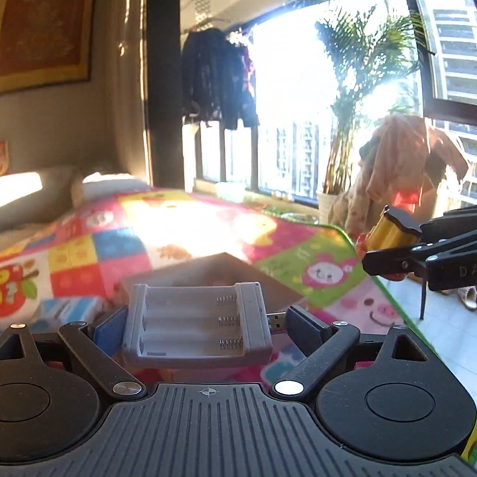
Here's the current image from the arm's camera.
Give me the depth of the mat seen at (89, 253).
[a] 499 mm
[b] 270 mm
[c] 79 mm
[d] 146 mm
[a] 499 mm
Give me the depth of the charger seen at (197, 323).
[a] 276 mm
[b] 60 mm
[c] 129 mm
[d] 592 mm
[c] 129 mm
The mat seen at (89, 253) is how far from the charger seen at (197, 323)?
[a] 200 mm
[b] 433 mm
[b] 433 mm
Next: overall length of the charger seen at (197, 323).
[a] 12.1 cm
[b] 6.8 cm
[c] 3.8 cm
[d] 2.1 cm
[b] 6.8 cm
